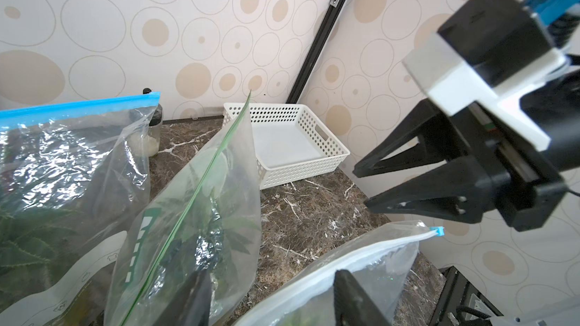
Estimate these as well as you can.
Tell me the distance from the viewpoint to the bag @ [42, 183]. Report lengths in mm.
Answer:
165mm.
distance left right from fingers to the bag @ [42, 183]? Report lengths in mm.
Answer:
160mm left.
